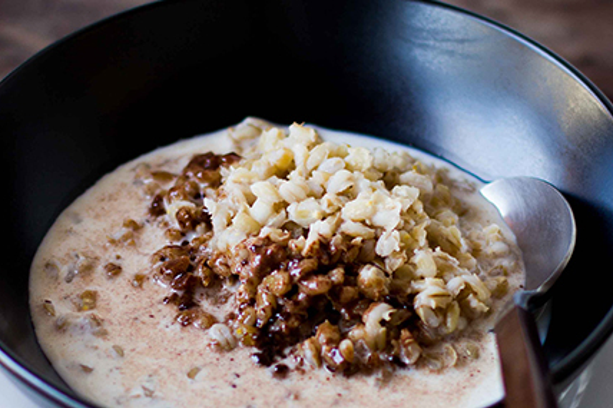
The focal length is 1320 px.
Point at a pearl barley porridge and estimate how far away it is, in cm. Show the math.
Position in the image: (280, 287)
Edge pixels: (30, 287), (516, 287)
Size in pixels = 516 - 30 = 486 px
Actual size ≈ 15.9 cm
Depth = focal length * actual size / size in pixels = 1320 * 15.9 / 486 = 43.2 cm
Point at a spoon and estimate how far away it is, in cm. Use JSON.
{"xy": [522, 335], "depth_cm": 38.2}
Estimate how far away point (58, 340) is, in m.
0.427
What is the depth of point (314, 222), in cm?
43.5
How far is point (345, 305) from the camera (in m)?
0.423
